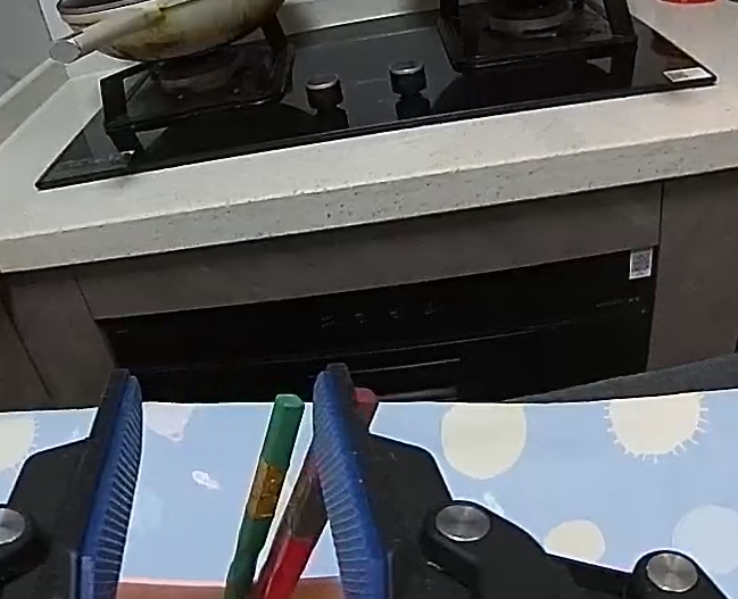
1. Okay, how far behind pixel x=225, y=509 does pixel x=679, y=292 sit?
29.3 centimeters
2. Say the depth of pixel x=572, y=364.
75.6 centimeters
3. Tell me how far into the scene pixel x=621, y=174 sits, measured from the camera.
60.6 centimeters
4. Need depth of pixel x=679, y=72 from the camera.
67.6 centimeters
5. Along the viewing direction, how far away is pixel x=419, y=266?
67.4 centimeters
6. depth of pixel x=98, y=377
76.7 centimeters
